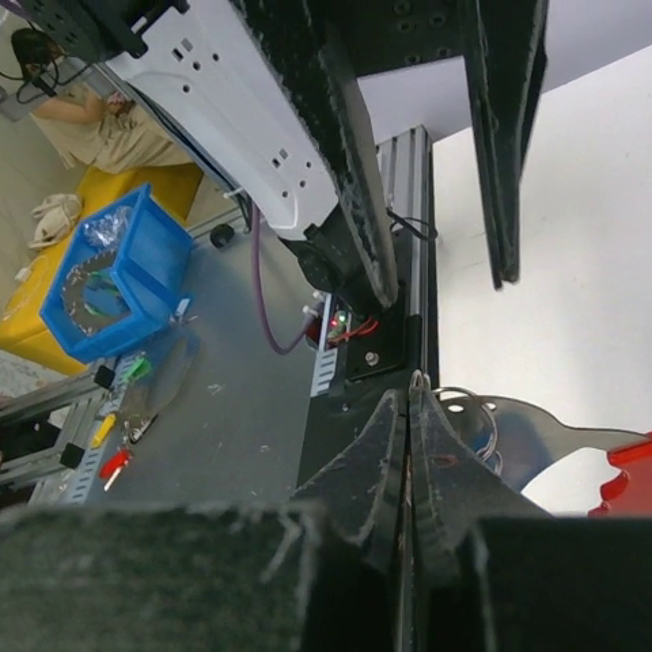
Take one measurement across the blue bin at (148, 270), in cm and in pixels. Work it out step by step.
Physical size ≈ 24.4 cm
Opposite edges: (47, 325), (187, 232)
Size in pixels = √((187 - 47)² + (325 - 232)²) = 168 px
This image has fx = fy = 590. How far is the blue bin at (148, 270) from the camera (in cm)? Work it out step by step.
Depth = focal length · physical size / size in pixels = 590 · 24.4 / 168 = 85.7 cm
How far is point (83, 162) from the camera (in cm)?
275.3
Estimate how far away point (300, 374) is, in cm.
65.0
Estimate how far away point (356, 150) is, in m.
0.152
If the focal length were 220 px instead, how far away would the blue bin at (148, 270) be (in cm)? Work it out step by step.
Depth = focal length · physical size / size in pixels = 220 · 24.4 / 168 = 32.0 cm
